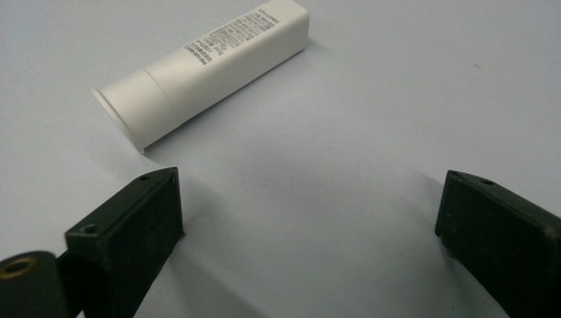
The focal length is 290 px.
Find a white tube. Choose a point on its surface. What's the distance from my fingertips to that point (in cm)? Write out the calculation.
Where the fingertips would meet: pixel (302, 175), depth ≈ 11.2 cm
White tube: pixel (155, 100), depth ≈ 9.8 cm
Forward = object depth - fingertip depth = 9.8 - 11.2 = -1.4 cm
Right of the fingertips ≈ -5.1 cm
Down from the fingertips ≈ -2.7 cm
Straight-line distance = sqrt(forward^2 + right^2 + down^2) = sqrt((-1.4)^2 + (-5.1)^2 + (-2.7)^2) = 5.9 cm
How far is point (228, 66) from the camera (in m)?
0.108
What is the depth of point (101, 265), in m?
0.053
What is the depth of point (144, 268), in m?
0.066
